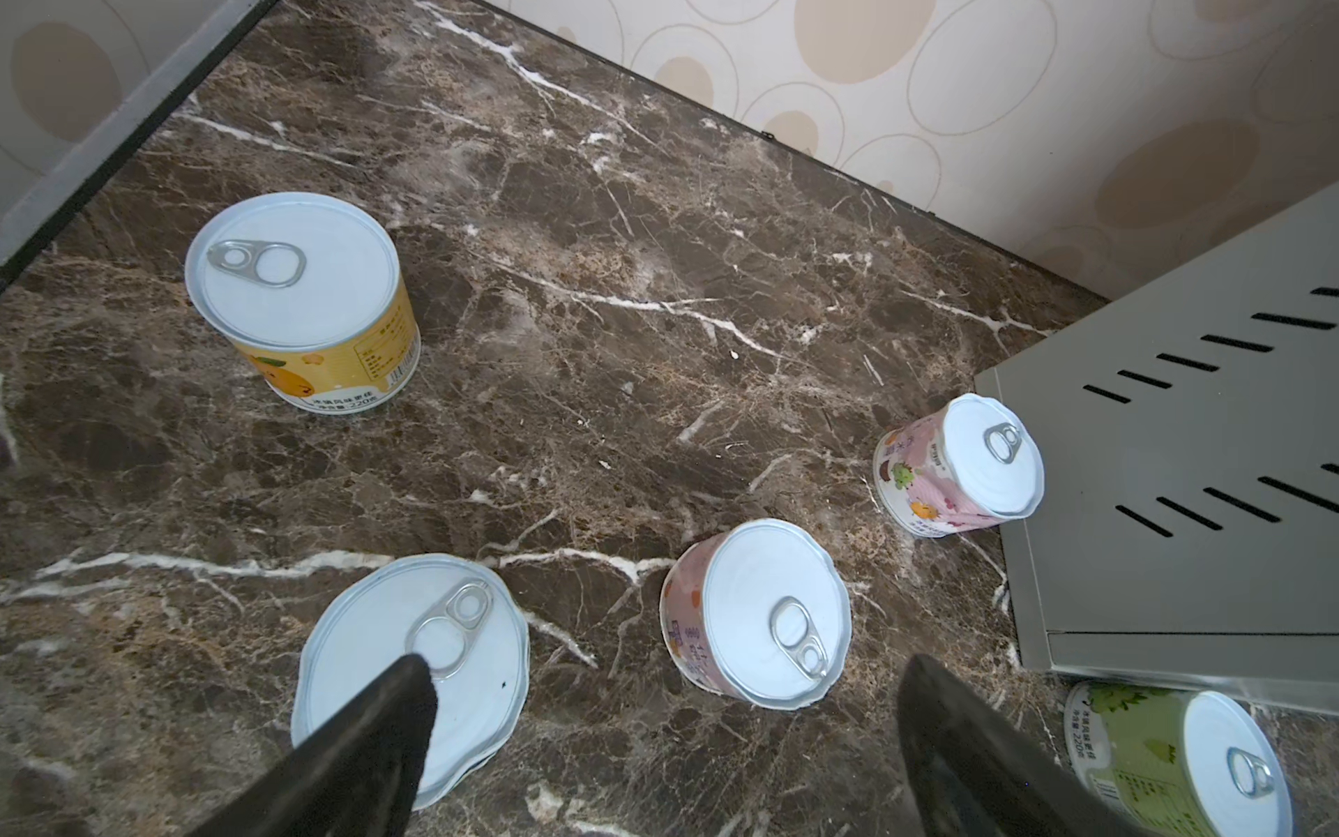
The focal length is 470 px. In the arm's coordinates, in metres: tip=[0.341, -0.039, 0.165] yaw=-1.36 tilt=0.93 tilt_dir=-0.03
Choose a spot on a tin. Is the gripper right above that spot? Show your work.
Tin: pixel (434, 605)
Spot straight below the gripper: (562, 665)
Gap right in the picture ≈ -0.055 m
Gap up in the picture ≈ 0.021 m
Picture right, in the arm's axes = (cos(yaw), sin(yaw)) = (cos(-1.36), sin(-1.36)) = (0.209, -0.978)
Picture up, in the arm's axes = (-sin(yaw), cos(yaw)) = (0.978, 0.209)
Move = gap right × picture right + gap up × picture up = -0.055 × (0.209, -0.978) + 0.021 × (0.978, 0.209) = (0.009, 0.058) m
New position = tip + move = (0.341, -0.039) + (0.009, 0.058) = (0.350, 0.019) m
Length of the move = √(0.009² + 0.058²) = 0.059 m
Lined up (within 0.02 m)? 0.059 ≥ 0.02, so no
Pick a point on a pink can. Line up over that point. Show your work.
Pink can: pixel (959, 478)
Spot straight below the gripper: (562, 665)
Gap right in the picture ≈ 0.211 m
Gap up in the picture ≈ 0.089 m
Picture right, in the arm's axes = (cos(yaw), sin(yaw)) = (cos(-1.36), sin(-1.36)) = (0.209, -0.978)
Picture up, in the arm's axes = (-sin(yaw), cos(yaw)) = (0.978, 0.209)
Move = gap right × picture right + gap up × picture up = 0.211 × (0.209, -0.978) + 0.089 × (0.978, 0.209) = (0.131, -0.188) m
New position = tip + move = (0.341, -0.039) + (0.131, -0.188) = (0.472, -0.227) m
Length of the move = √(0.131² + (-0.188)²) = 0.229 m
Lined up already (within 0.02 m)? 0.229 ≥ 0.02, so no
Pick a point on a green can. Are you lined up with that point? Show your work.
Green can: pixel (1174, 757)
Spot straight below the gripper: (562, 665)
Gap right in the picture ≈ 0.322 m
Gap up in the picture ≈ -0.045 m
Picture right, in the arm's axes = (cos(yaw), sin(yaw)) = (cos(-1.36), sin(-1.36)) = (0.209, -0.978)
Picture up, in the arm's axes = (-sin(yaw), cos(yaw)) = (0.978, 0.209)
Move = gap right × picture right + gap up × picture up = 0.322 × (0.209, -0.978) + (-0.045) × (0.978, 0.209) = (0.023, -0.324) m
New position = tip + move = (0.341, -0.039) + (0.023, -0.324) = (0.364, -0.363) m
Length of the move = √(0.023² + (-0.324)²) = 0.325 m
Lined up (within 0.02 m)? 0.325 ≥ 0.02, so no
